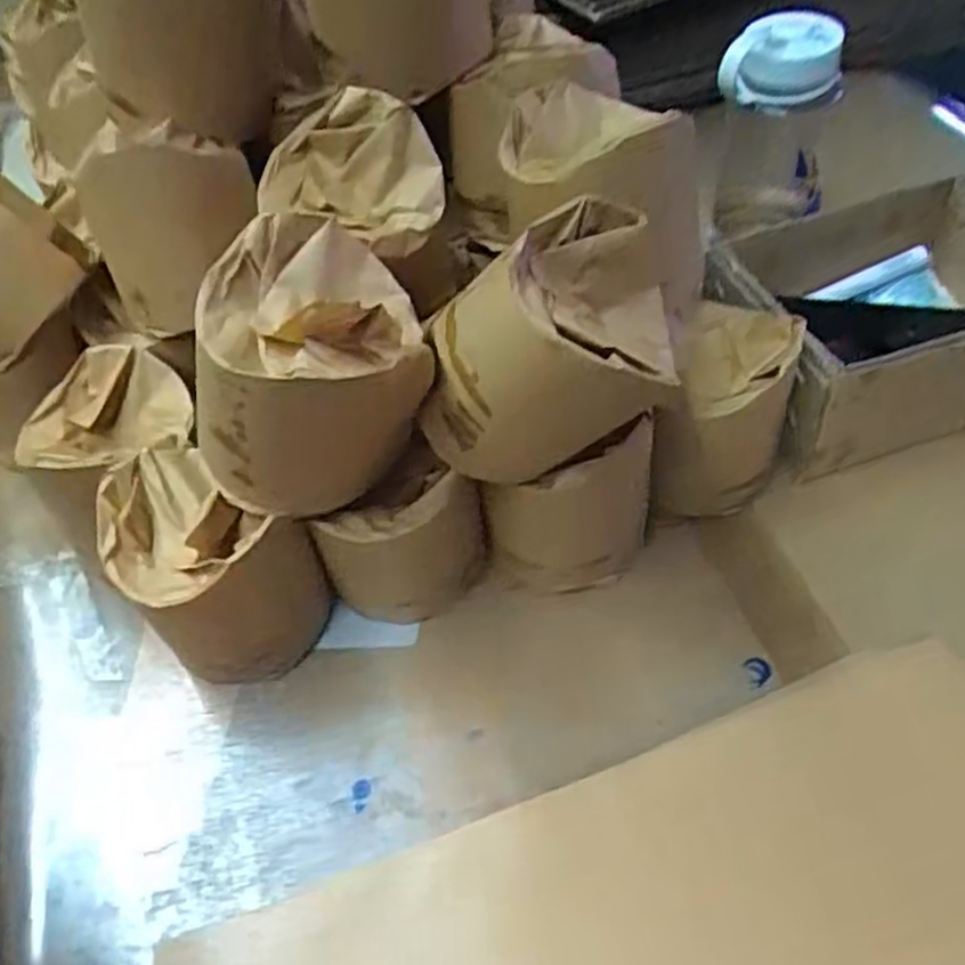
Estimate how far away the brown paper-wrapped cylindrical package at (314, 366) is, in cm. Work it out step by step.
Edge pixels: (314, 216), (314, 517)
Actual span: about 15.1 cm
Apparent span = 517 - 216 = 301 px
Focal length: about 860 px
Distance from the camera = focal length * actual span / apparent span = 860 * 15.1 / 301 = 43.1 cm
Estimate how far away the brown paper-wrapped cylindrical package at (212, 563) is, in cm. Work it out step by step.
Edge pixels: (121, 462), (298, 664)
Actual span: about 15.2 cm
Apparent span = sqrt((298 - 121)^2 + (664 - 462)^2) = 269 px
Distance from the camera = focal length * actual span / apparent span = 860 * 15.2 / 269 = 48.6 cm
